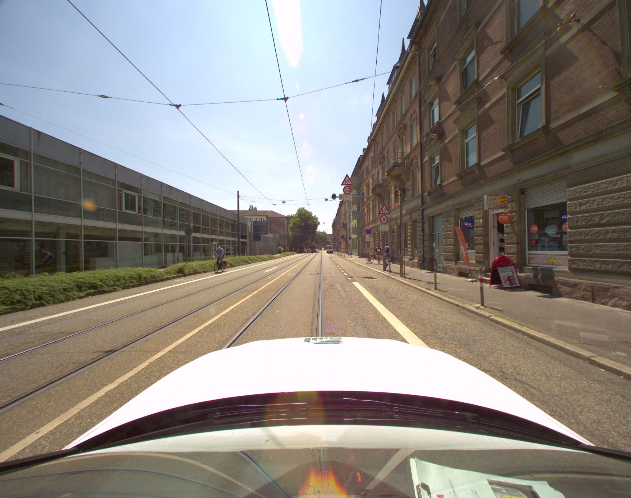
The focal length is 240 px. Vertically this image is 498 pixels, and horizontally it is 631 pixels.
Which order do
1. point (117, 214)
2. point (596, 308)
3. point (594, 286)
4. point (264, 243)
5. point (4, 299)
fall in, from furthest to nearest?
1. point (264, 243)
2. point (117, 214)
3. point (4, 299)
4. point (594, 286)
5. point (596, 308)

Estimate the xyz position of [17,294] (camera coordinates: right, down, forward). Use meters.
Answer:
(-8.29, 1.27, 6.48)

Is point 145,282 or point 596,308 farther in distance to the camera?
point 145,282

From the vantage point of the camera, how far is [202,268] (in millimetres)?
16410

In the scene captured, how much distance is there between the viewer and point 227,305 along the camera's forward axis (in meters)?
6.43

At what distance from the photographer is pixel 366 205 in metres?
33.5

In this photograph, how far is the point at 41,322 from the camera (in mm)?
5302

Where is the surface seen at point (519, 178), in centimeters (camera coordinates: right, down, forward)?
(669, -229, 791)

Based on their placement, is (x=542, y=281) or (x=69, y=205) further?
(x=69, y=205)

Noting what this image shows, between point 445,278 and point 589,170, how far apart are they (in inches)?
250

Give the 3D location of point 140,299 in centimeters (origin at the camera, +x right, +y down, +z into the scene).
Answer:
(-576, 165, 756)

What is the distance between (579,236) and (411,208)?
11.4 m

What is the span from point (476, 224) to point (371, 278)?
5260 mm

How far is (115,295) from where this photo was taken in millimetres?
8544

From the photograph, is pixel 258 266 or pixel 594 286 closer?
pixel 594 286

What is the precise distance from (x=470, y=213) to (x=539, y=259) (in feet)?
12.6

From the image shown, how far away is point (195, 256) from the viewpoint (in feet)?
86.7

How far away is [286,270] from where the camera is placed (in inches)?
681

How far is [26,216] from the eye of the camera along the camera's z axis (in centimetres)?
1054

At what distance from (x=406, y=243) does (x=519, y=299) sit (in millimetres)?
12917

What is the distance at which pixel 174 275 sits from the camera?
45.7ft

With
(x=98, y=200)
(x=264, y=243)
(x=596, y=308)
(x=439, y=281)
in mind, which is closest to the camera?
(x=596, y=308)

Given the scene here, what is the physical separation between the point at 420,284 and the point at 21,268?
77.1 feet
